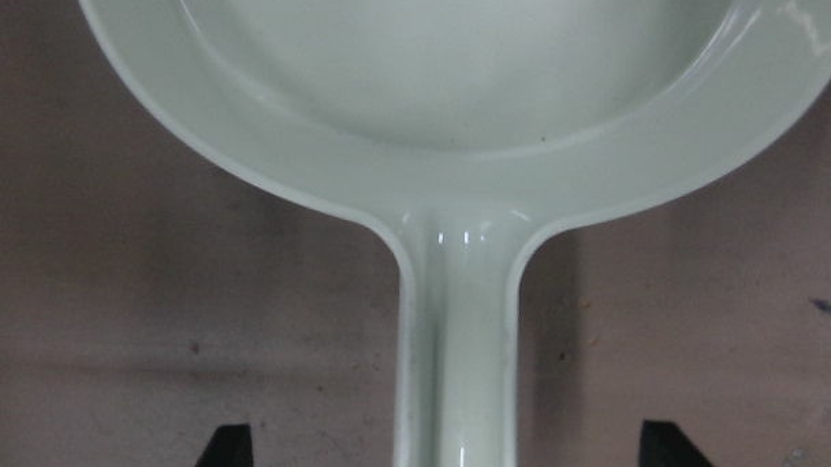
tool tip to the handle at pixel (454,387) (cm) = 1.3
